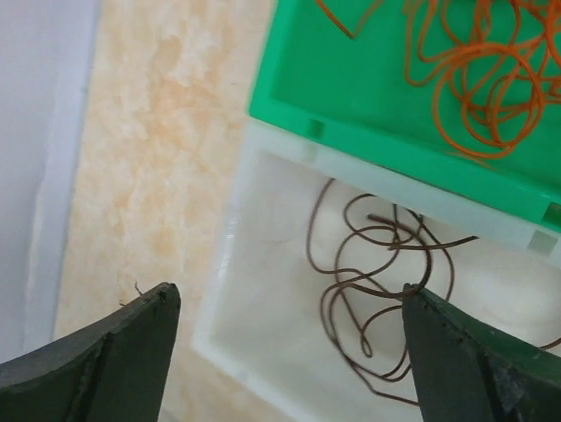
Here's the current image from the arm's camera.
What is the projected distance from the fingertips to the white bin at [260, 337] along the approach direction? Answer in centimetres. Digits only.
2.8

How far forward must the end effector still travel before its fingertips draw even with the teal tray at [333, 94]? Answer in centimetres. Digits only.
10.9

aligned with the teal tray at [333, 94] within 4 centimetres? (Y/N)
Y

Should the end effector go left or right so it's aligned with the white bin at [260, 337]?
left

